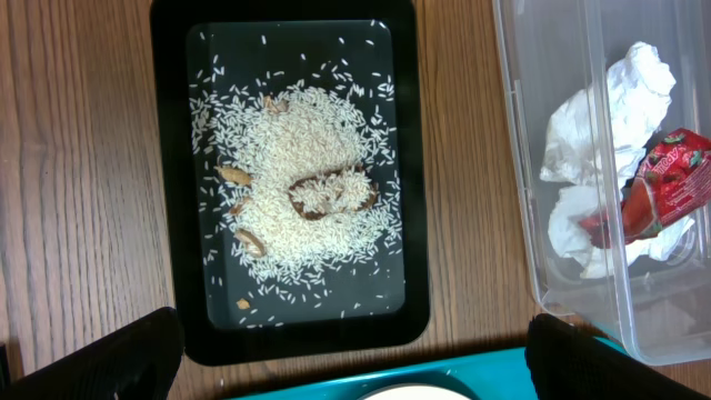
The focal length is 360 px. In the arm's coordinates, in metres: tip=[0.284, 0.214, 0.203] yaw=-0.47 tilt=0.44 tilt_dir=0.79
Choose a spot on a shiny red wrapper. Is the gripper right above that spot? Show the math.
Shiny red wrapper: pixel (672, 179)
Spot straight below the gripper: (319, 233)
Gap right in the picture ≈ 0.298 m
Gap up in the picture ≈ 0.048 m
Picture right, in the arm's axes = (cos(yaw), sin(yaw)) = (cos(-0.47), sin(-0.47)) = (0.892, -0.453)
Picture up, in the arm's axes = (-sin(yaw), cos(yaw)) = (0.453, 0.892)
Move = gap right · picture right + gap up · picture up = 0.298 · (0.892, -0.453) + 0.048 · (0.453, 0.892) = (0.288, -0.092) m
New position = tip + move = (0.284, 0.214) + (0.288, -0.092) = (0.572, 0.122) m
Length of the move = √(0.288² + (-0.092)²) = 0.302 m
Lined up (within 0.02 m)? 0.302 ≥ 0.02, so no
